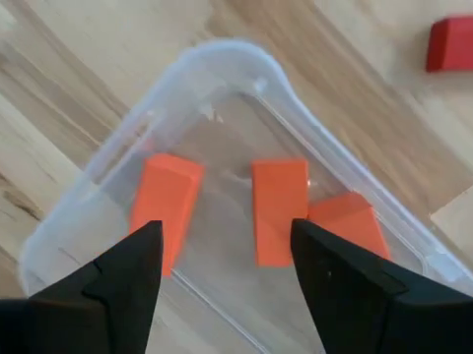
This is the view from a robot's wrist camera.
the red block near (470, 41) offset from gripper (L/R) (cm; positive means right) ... 12
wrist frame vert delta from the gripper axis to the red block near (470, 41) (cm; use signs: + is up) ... 6
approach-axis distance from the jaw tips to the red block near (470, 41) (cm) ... 7
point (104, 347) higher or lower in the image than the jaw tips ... lower
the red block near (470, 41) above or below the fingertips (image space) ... above
